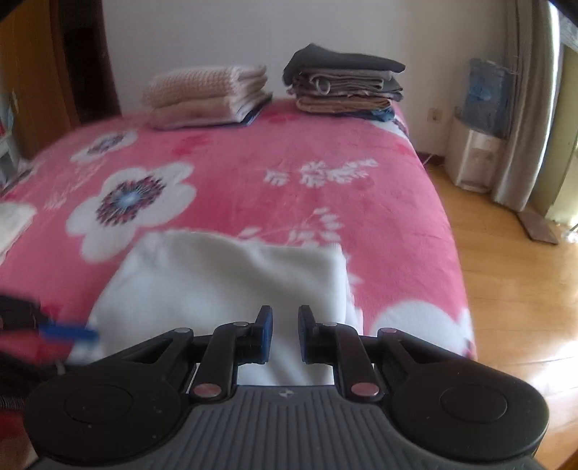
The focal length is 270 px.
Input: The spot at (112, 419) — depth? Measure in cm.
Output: 3.9 centimeters.
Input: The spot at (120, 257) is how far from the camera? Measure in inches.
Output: 10.6 inches.
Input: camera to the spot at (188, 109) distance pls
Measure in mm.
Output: 543 millimeters.
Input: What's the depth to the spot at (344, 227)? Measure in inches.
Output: 10.8 inches.
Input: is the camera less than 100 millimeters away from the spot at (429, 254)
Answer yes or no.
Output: No.
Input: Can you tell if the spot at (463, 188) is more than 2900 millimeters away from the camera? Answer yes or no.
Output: No.
